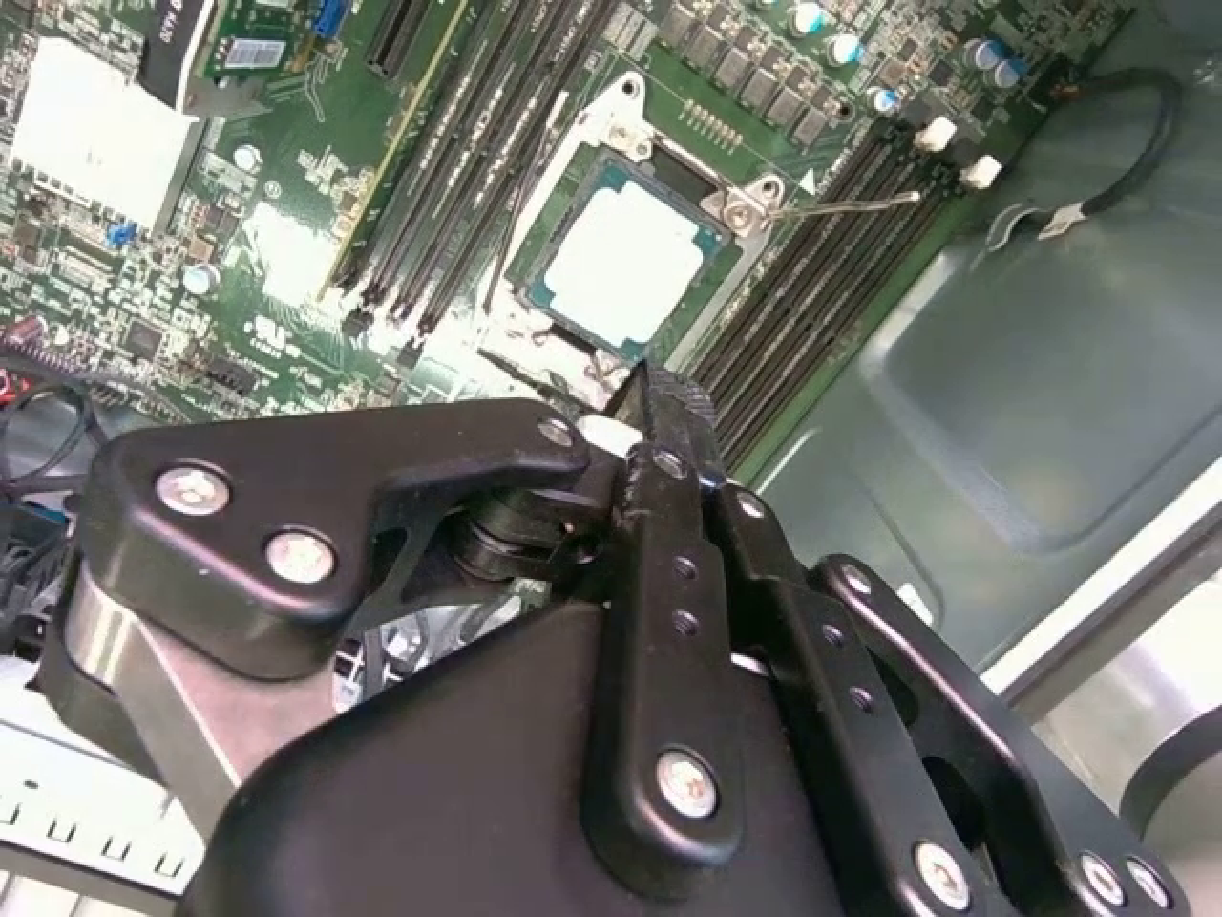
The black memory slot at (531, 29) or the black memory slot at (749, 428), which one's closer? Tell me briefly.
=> Closer: the black memory slot at (531, 29)
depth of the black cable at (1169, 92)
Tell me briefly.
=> Estimated at 19.8 centimeters.
